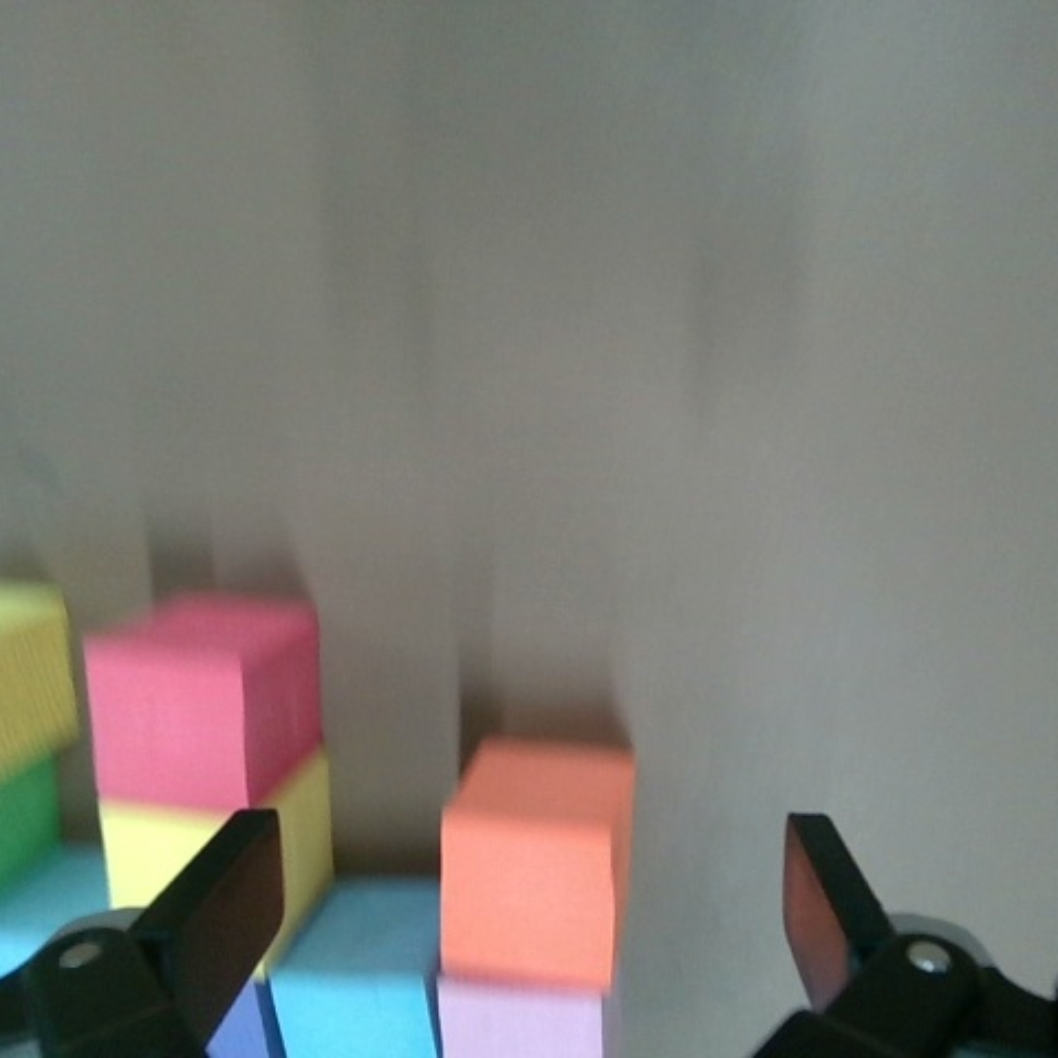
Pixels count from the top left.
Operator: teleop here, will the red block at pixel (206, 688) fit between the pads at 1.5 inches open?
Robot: No
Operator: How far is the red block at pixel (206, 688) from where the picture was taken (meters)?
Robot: Approximately 0.29 meters
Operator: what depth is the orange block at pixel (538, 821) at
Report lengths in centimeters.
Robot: Approximately 27 centimeters
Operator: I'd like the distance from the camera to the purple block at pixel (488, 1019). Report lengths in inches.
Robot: Approximately 11 inches
